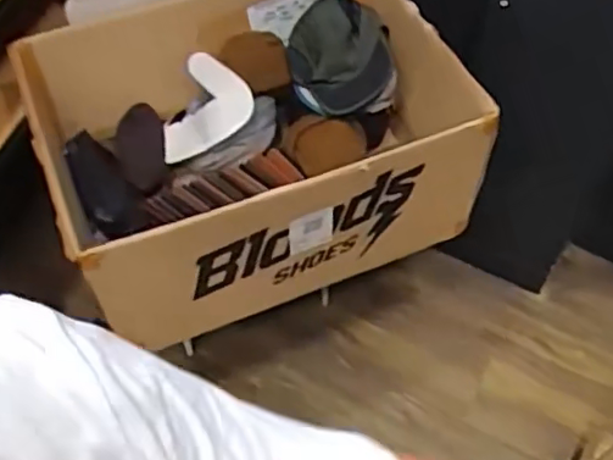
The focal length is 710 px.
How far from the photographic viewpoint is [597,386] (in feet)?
5.46

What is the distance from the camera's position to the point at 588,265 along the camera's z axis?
1855 millimetres

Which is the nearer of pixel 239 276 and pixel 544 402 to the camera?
pixel 239 276

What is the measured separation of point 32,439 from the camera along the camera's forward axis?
233 mm

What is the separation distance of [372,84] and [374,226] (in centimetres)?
25.6

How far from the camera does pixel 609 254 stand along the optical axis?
5.984ft

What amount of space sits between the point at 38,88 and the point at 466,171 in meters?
0.74

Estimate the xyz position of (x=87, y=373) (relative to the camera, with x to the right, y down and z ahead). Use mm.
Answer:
(-78, 51, 257)

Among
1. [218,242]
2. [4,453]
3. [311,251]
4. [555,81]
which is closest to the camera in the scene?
[4,453]

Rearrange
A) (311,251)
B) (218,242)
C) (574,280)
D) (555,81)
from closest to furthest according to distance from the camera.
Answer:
(218,242) < (311,251) < (555,81) < (574,280)

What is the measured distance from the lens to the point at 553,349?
5.626 feet

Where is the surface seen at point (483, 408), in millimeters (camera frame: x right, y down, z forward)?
(420, 423, 1670)

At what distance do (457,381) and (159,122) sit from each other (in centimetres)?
92.9

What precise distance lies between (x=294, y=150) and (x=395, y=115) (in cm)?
23.6

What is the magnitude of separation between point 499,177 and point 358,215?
680 mm

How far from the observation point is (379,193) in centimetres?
115.4

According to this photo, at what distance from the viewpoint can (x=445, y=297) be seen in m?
1.77

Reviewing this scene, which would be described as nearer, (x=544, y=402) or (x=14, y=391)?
(x=14, y=391)

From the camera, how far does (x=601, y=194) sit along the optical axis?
5.507ft

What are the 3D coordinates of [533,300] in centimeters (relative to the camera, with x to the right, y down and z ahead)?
(58.0, 18.1, 178.8)

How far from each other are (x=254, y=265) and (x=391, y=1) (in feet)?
1.77

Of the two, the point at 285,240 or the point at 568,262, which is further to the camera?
the point at 568,262

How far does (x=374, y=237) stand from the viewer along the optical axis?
4.040ft
